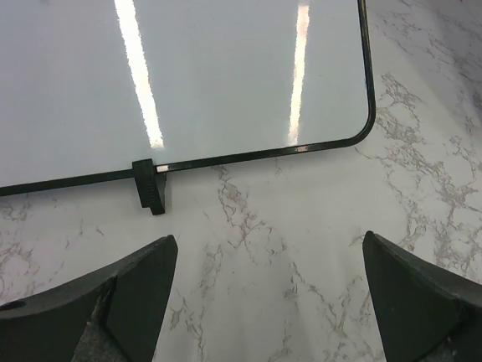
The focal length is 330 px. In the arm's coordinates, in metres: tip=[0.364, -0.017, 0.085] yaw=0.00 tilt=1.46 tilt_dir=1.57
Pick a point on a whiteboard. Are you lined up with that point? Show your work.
Whiteboard: at (112, 84)
Spot straight below the gripper: (265, 295)
Gap right in the picture ≈ -0.103 m
Gap up in the picture ≈ 0.117 m
Picture right, in the arm's axes = (cos(yaw), sin(yaw)) = (cos(0.00), sin(0.00)) = (1.000, 0.000)
Picture up, in the arm's axes = (-sin(yaw), cos(yaw)) = (0.000, 1.000)
Move = gap right × picture right + gap up × picture up = -0.103 × (1.000, 0.000) + 0.117 × (0.000, 1.000) = (-0.103, 0.117) m
New position = tip + move = (0.364, -0.017) + (-0.103, 0.117) = (0.261, 0.100) m
Length of the move = √((-0.103)² + 0.117²) = 0.156 m
Lined up (within 0.02 m)? 0.156 ≥ 0.02, so no
